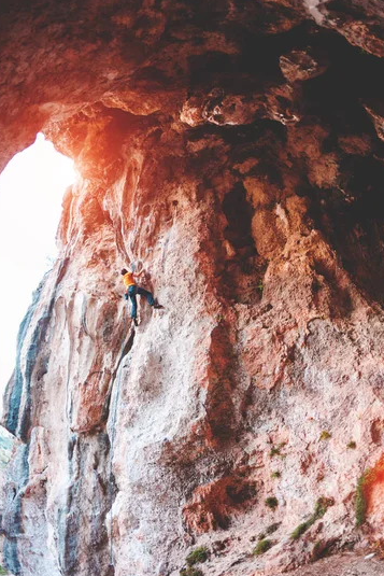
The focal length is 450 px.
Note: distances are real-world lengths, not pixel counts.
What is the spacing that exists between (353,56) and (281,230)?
5.36m

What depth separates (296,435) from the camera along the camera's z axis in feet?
39.4

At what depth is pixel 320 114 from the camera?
490 inches

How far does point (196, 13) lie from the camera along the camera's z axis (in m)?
8.88

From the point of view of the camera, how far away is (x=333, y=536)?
32.5 feet

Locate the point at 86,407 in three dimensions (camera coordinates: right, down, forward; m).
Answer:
(-3.72, 4.21, 16.07)

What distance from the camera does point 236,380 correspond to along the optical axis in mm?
13171

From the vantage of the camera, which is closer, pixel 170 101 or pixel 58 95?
pixel 58 95

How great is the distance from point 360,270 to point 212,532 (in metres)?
8.43

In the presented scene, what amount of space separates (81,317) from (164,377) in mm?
4641

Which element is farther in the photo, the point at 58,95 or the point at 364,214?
the point at 364,214

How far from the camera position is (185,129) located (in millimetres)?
13748

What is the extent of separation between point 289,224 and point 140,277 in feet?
17.3

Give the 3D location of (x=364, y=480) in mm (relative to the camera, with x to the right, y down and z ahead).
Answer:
(3871, 4331, 10132)

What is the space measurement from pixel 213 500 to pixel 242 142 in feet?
34.8

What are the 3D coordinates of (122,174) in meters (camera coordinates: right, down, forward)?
(-2.43, -3.92, 15.86)

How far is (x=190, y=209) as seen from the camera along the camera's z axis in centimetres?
1479

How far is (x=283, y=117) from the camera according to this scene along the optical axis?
11.7m

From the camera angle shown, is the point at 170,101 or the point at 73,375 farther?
the point at 73,375

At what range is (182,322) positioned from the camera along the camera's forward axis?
14318mm

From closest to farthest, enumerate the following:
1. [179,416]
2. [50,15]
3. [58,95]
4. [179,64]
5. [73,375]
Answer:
[50,15] → [58,95] → [179,64] → [179,416] → [73,375]

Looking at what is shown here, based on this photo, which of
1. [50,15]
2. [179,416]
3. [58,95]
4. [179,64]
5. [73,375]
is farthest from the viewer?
[73,375]

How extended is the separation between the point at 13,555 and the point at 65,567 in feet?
19.3
